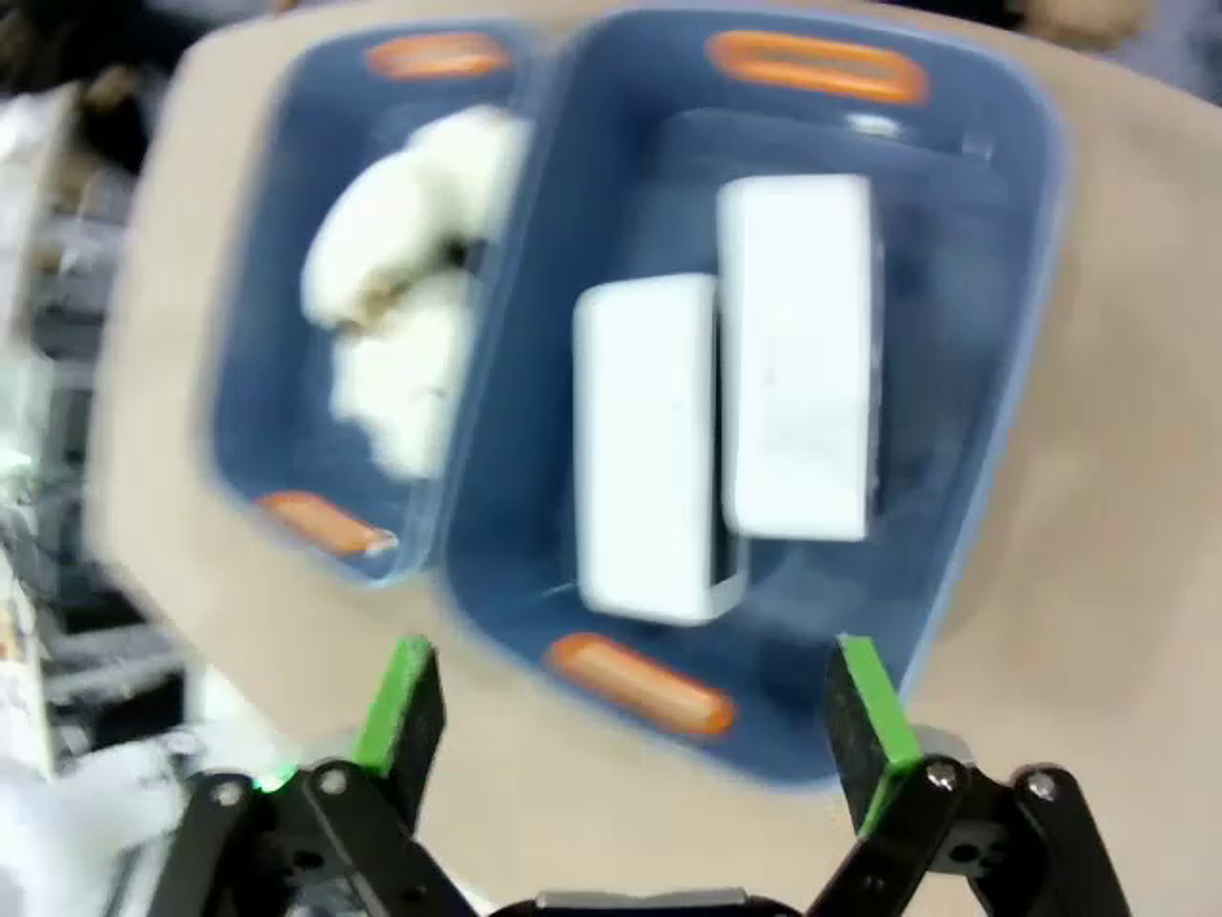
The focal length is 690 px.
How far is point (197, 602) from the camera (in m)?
0.565
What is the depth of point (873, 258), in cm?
23.6
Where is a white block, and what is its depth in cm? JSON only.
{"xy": [795, 234], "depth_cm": 23.5}
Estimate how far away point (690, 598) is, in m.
0.258
